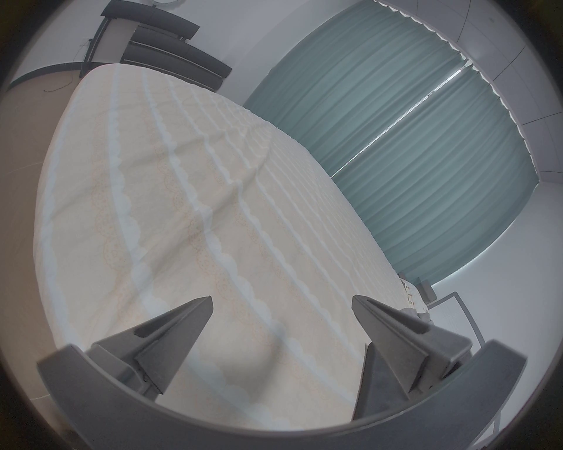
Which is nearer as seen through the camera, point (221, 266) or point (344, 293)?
point (221, 266)

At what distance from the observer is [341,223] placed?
22.17 inches

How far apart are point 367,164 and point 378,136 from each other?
31.2 centimetres

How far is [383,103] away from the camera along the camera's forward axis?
1075 millimetres

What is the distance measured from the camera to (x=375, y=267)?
61.4 cm

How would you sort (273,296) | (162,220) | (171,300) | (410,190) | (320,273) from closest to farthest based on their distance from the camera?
(171,300) < (162,220) < (273,296) < (320,273) < (410,190)

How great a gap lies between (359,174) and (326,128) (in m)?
0.61

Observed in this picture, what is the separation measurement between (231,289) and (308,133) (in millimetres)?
1802

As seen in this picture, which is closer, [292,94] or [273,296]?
[273,296]

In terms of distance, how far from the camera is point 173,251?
11.2 cm

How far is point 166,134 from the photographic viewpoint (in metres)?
0.17

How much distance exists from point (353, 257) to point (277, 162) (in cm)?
36.7

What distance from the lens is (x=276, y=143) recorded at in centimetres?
57.6

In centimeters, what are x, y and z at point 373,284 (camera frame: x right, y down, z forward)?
(31.5, 20.0, 44.9)

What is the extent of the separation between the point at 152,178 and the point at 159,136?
89 mm

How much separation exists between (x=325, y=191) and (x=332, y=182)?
21.00 inches

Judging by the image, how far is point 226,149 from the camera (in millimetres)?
265

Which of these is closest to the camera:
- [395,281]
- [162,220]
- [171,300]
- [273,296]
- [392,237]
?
[171,300]

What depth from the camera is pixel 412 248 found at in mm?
1285

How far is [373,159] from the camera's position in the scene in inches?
51.08

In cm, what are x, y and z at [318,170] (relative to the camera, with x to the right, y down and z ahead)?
(25.1, -36.3, 96.3)

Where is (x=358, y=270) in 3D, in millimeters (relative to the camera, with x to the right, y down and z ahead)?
(230, 135, 409)
